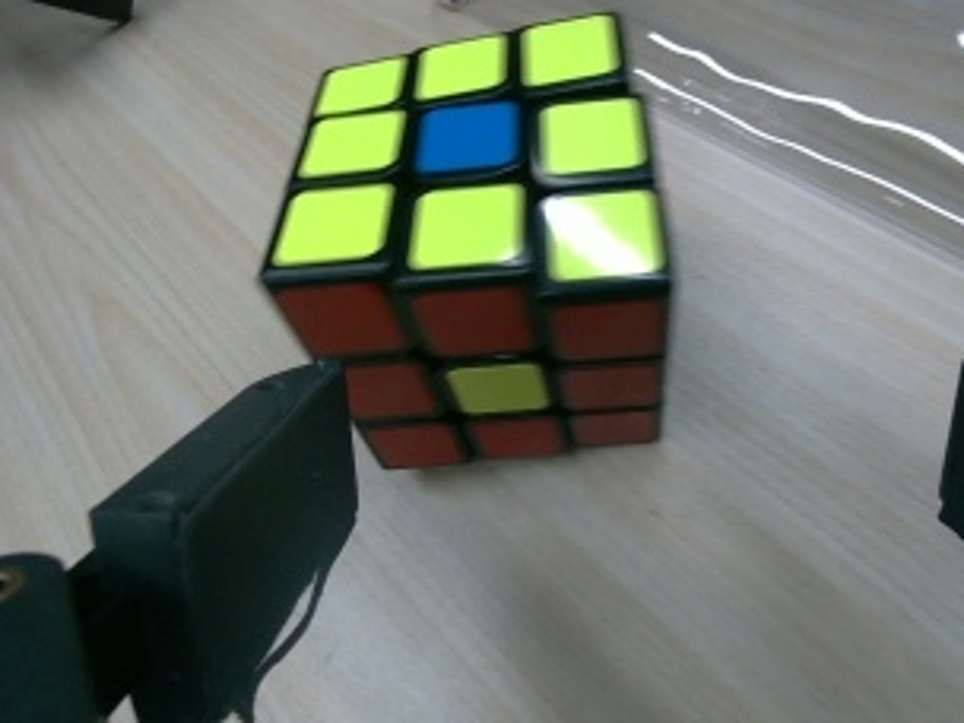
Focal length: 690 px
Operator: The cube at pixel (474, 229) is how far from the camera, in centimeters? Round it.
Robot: 10
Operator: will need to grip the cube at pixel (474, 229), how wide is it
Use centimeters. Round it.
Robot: 6
